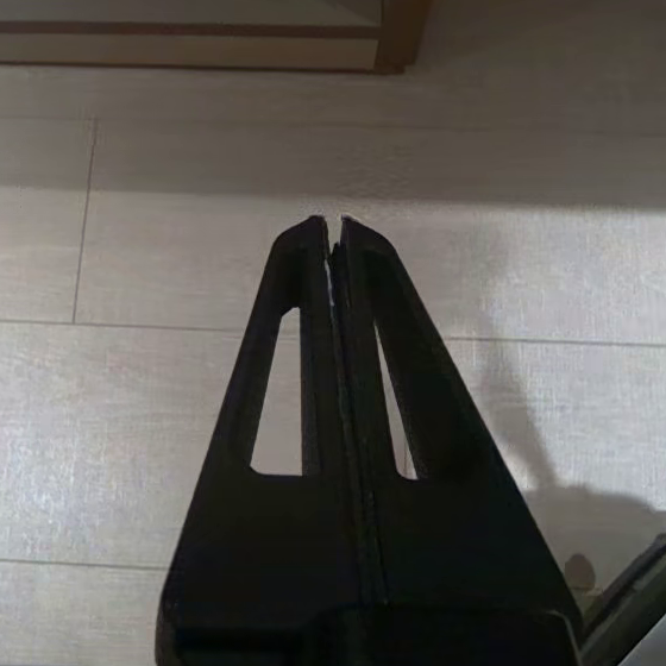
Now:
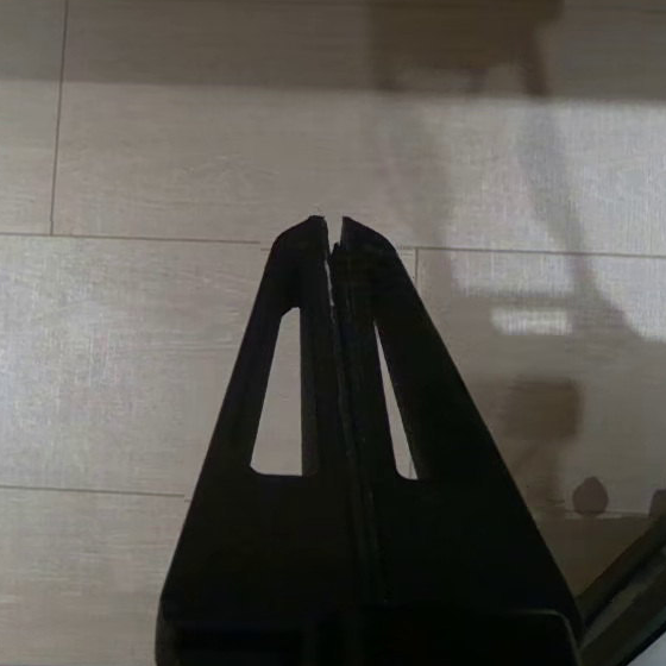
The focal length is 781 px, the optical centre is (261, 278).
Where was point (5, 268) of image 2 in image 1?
[29, 353]
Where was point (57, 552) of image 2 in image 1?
[64, 627]
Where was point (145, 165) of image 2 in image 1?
[160, 262]
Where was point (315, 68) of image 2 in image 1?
[312, 179]
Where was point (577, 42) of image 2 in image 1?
[540, 158]
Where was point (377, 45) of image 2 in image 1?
[366, 160]
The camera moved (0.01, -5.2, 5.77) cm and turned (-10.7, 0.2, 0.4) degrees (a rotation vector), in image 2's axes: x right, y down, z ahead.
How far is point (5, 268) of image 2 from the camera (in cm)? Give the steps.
Same point in image 1: (29, 353)
Lens distortion: small
Without the rotation = (29, 353) rotated by (10.7, -0.2, -0.4) degrees = (26, 208)
Parallax in y = 208 - 268 = -60 px
Pixels from centre = 208 - 278 = -70 px
Depth = (focal length * move down - pixels from centre * move ahead) / parallax = (781 * (-5.2) - (-70) * 5.77) / (-60) = (-4061.2 - (-403.9)) / (-60) = -3657.3 / (-60) = 61.0 cm
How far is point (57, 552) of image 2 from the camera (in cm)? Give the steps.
Same point in image 1: (64, 627)
Lens distortion: small
Without the rotation = (64, 627) rotated by (10.7, -0.2, -0.4) degrees = (75, 465)
Parallax in y = 465 - 552 = -87 px
Pixels from centre = 465 - 278 = 187 px
Depth = (focal length * move down - pixels from centre * move ahead) / parallax = (781 * (-5.2) - 187 * 5.77) / (-87) = (-4061.2 - 1078.99) / (-87) = -5140.19 / (-87) = 59.1 cm
